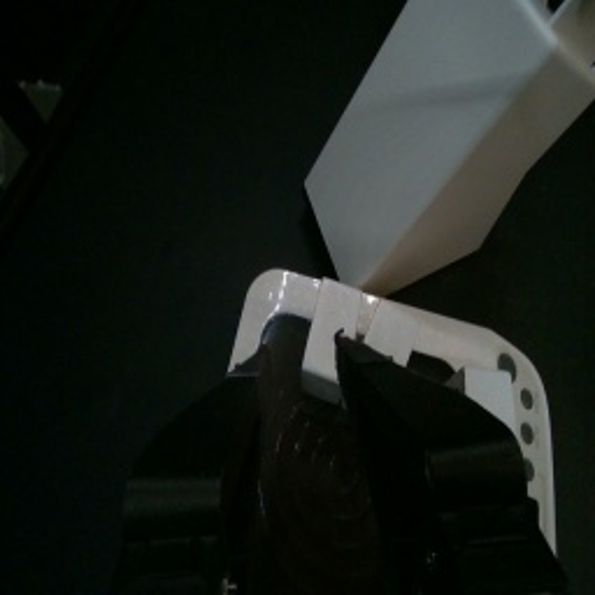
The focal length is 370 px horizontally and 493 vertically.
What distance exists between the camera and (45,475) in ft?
0.630

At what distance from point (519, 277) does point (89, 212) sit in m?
0.279

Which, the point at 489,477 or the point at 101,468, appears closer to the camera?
the point at 489,477

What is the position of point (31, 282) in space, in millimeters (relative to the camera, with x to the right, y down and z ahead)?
(-163, -8, 220)

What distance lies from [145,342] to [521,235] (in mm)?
246

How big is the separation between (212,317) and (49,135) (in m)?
0.144

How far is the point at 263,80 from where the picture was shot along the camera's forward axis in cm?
26.5

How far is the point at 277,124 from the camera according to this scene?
255 millimetres

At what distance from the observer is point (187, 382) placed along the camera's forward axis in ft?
0.677

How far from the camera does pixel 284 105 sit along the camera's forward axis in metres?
0.259

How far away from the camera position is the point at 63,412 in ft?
0.658

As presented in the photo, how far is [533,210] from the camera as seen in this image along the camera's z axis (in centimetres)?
24.7

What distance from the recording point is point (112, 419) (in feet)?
0.656

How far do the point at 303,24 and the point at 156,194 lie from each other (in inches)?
5.90

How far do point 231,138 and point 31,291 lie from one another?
0.473ft

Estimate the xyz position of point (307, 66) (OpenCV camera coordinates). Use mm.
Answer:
(7, -130, 269)

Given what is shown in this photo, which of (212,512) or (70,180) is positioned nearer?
(212,512)

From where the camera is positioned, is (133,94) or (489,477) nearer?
(489,477)

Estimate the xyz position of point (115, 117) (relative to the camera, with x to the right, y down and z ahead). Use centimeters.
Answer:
(-12.9, -9.7, 25.4)

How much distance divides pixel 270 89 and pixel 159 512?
0.795ft

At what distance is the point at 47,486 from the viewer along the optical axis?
191 millimetres
